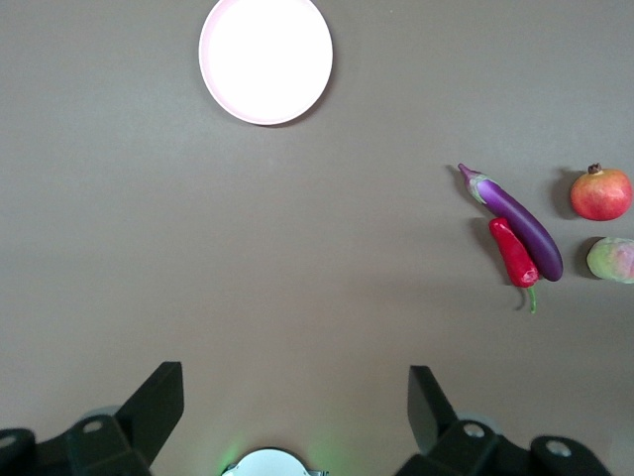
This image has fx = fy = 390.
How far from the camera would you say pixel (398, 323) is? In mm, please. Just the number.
663
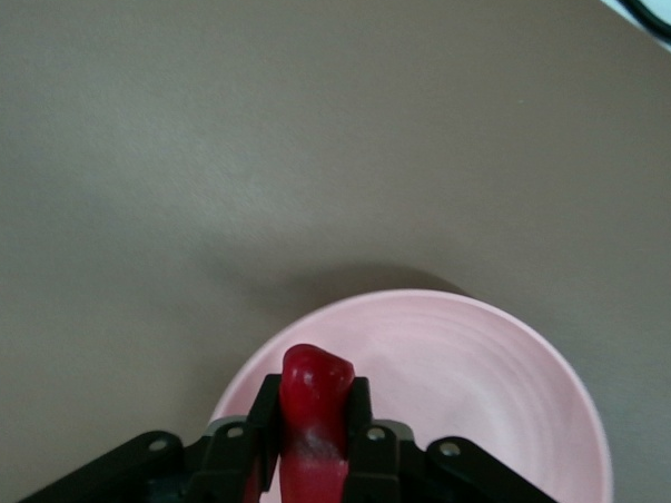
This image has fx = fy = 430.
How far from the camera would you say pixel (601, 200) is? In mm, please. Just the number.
233
